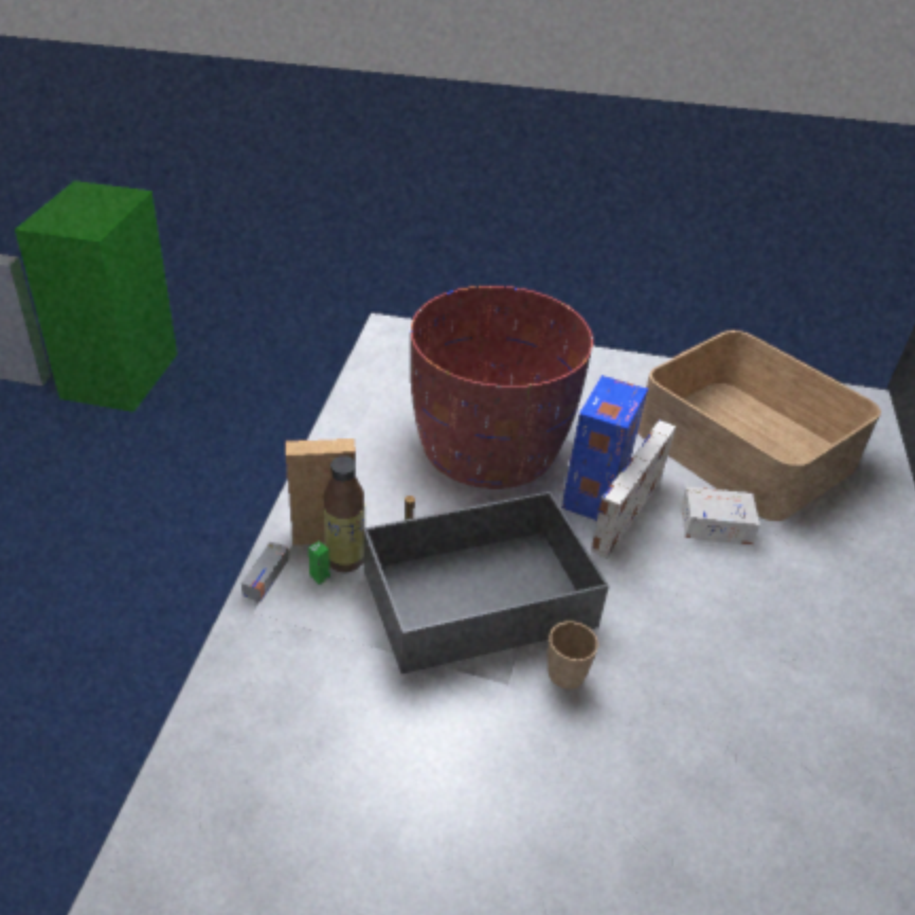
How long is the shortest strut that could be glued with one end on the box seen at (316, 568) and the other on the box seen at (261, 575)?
0.037m.
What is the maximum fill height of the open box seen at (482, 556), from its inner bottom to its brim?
0.072m.
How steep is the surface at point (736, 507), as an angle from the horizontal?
0°.
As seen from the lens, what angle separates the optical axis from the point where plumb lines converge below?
49°.
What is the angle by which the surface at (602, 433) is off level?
89°.
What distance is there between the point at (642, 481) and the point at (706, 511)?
0.095m.
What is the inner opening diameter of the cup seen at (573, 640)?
0.049m.
